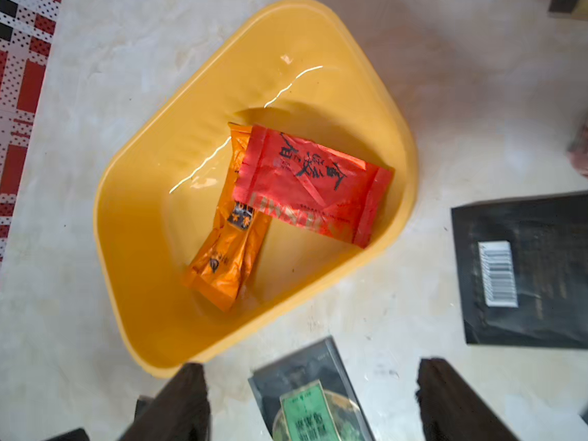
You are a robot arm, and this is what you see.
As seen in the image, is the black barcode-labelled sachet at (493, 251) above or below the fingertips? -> above
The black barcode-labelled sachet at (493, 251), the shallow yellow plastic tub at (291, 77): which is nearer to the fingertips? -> the black barcode-labelled sachet
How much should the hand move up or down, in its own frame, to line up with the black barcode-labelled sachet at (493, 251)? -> down by 3.7 cm
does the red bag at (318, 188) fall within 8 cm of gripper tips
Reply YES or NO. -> NO
